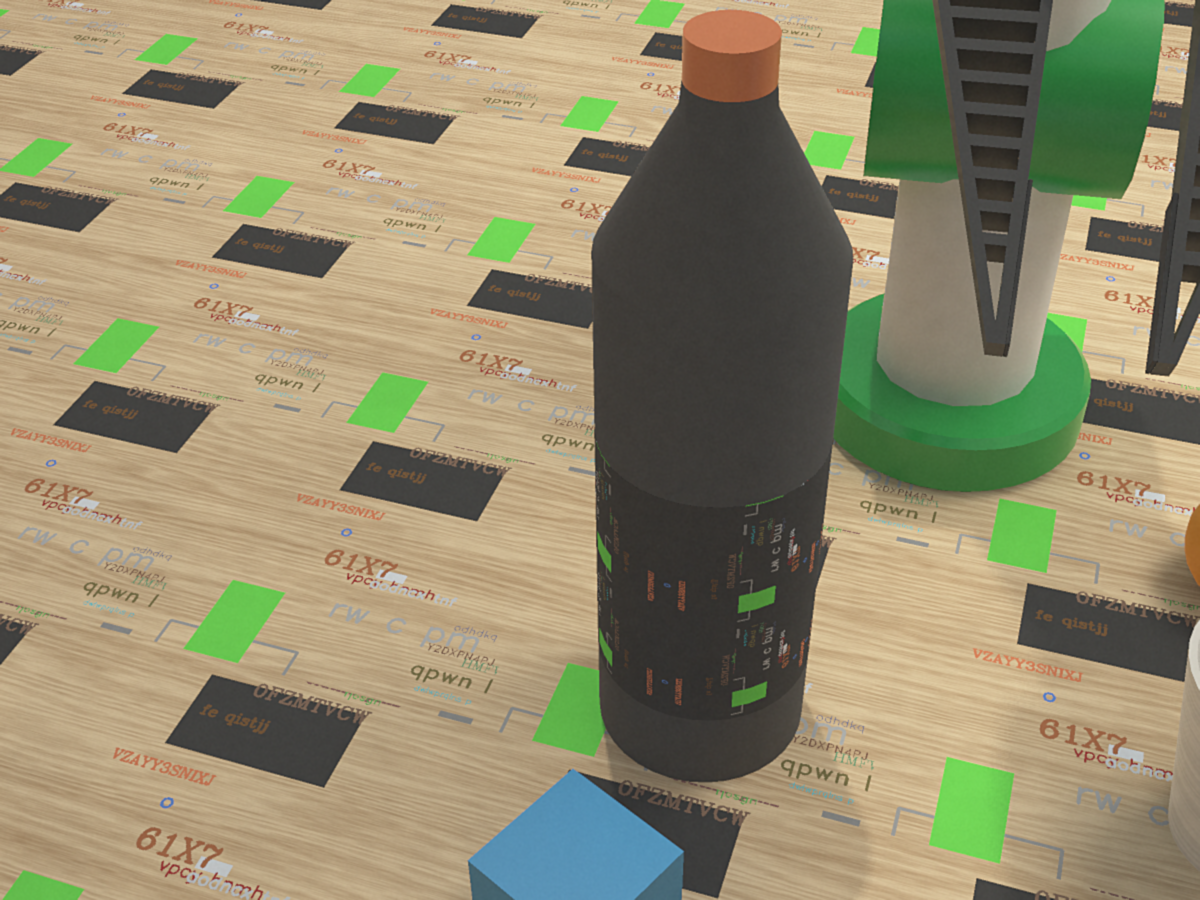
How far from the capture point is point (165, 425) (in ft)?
2.666

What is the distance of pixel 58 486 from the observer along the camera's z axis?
30.58 inches

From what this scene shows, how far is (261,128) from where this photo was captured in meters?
1.057

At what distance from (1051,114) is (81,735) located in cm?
48.9

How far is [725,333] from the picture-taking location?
483mm

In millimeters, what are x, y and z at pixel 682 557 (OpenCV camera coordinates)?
(30, 39, 550)

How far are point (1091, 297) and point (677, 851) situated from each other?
493 millimetres

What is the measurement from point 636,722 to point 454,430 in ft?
0.782

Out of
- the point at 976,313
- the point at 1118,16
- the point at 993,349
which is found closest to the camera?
the point at 993,349

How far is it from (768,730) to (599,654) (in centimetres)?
7.6

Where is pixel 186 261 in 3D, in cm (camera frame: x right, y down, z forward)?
(-25.2, -11.5, 93.2)

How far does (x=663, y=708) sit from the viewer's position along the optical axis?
0.607 m

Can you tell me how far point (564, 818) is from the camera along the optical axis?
0.554m

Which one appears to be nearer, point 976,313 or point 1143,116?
point 1143,116

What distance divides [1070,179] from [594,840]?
35.2cm

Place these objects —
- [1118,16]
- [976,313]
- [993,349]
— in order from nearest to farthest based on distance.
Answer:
[993,349], [1118,16], [976,313]

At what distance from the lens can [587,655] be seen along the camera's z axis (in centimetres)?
68.6

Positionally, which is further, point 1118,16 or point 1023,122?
point 1118,16

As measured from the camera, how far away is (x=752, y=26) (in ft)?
1.526

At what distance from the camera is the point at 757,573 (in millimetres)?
556

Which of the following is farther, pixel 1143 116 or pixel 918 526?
pixel 918 526

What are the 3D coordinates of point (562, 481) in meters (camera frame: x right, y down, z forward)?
(-0.019, 0.016, 0.775)

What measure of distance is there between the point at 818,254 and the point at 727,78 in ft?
0.216
